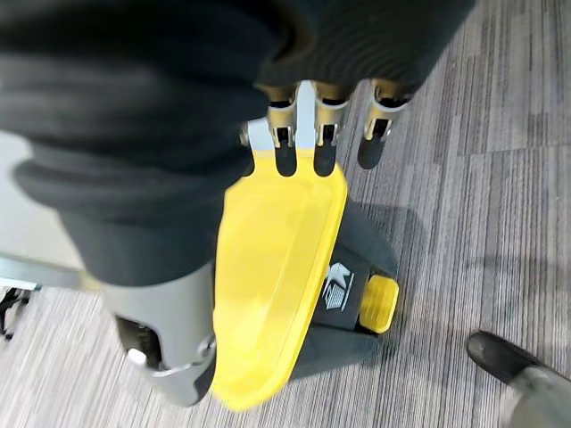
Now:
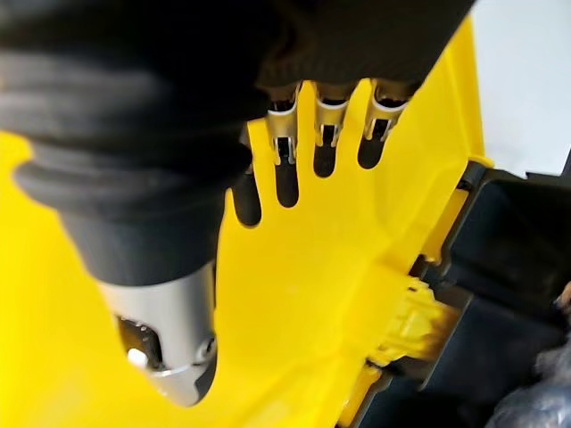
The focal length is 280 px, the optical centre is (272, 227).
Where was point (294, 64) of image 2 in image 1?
on the gripper
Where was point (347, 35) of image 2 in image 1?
on the gripper
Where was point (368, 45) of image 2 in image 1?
on the gripper
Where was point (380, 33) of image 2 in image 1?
on the gripper
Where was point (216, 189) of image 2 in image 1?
on the gripper
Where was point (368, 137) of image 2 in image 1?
on the gripper
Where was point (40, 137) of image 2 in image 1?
on the gripper
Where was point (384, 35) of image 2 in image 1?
on the gripper
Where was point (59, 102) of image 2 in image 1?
on the gripper
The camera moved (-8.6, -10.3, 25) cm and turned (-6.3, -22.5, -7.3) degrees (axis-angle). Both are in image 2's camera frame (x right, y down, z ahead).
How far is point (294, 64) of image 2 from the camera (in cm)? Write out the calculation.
Same point in image 1: it moves with the camera, so can't triangulate
Depth by eye ≈ 7.3 cm
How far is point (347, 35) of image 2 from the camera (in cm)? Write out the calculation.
Same point in image 1: it moves with the camera, so can't triangulate
Depth by eye ≈ 6.5 cm
